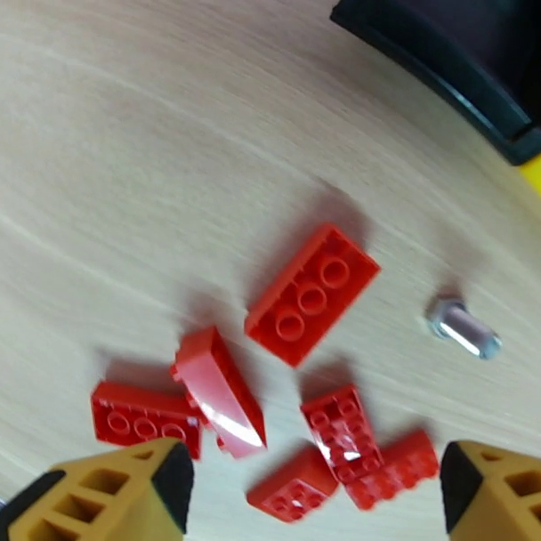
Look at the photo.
> If an outpainting tool extended the scene outward past the metal bolt @ (449, 319), away from the red lego @ (331, 271), which border would grow, left or right?
right
> From the camera's angle, does the red lego @ (331, 271) head right if it's pushed away from the metal bolt @ (449, 319)?
no
